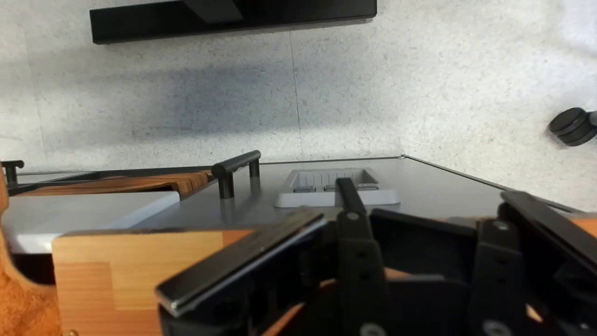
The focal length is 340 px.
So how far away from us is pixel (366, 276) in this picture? approximately 86 millimetres
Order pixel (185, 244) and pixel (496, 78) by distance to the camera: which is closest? pixel (185, 244)
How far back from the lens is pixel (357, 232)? approximately 111 millimetres
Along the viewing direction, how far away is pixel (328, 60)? approximately 788 millimetres
